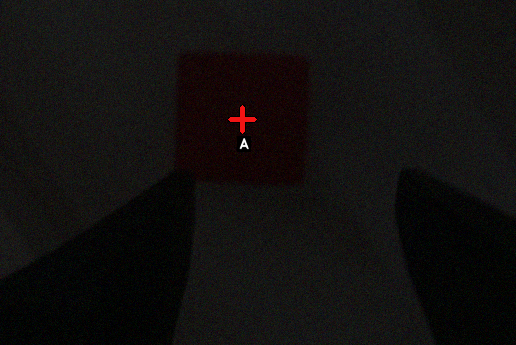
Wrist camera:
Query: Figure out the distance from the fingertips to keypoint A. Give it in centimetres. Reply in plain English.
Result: Distance is 2.0 cm.
